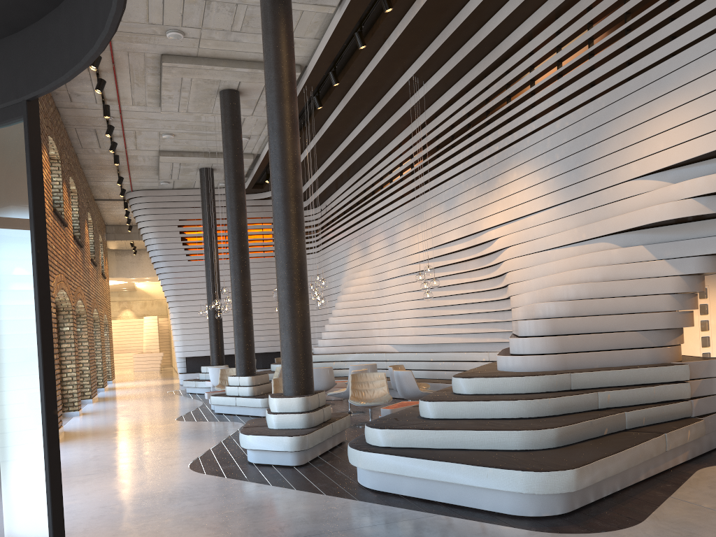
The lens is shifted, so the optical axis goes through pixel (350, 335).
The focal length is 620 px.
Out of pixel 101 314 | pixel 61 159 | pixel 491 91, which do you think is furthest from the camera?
pixel 101 314

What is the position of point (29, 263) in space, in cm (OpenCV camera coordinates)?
(-135, -30, 259)

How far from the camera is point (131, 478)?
21.4 feet

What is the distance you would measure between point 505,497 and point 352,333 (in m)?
10.3

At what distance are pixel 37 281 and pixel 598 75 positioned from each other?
6666 millimetres

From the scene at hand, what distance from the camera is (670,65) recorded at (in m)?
6.06

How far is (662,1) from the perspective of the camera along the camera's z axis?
20.1ft

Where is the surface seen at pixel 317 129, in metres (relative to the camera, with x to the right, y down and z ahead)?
(-0.74, -4.58, 13.73)

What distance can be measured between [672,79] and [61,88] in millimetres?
10099

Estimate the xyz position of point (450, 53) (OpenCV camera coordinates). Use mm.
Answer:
(1531, -4321, 9455)

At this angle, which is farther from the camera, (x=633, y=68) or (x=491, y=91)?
(x=491, y=91)

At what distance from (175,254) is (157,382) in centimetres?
493

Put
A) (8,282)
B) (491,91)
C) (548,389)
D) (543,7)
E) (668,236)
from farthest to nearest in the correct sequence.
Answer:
1. (491,91)
2. (543,7)
3. (668,236)
4. (548,389)
5. (8,282)

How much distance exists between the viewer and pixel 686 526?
13.4 ft

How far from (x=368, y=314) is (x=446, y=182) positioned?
449 centimetres

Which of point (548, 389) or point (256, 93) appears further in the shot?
point (256, 93)

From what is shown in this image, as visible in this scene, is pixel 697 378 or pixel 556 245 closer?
pixel 697 378

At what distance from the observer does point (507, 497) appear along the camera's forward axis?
4.53 metres

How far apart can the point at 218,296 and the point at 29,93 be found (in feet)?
46.7

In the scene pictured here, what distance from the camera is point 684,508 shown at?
176 inches

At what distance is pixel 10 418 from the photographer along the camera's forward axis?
267cm

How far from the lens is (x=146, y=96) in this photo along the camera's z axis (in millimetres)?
11803

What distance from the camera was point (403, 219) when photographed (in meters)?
12.6
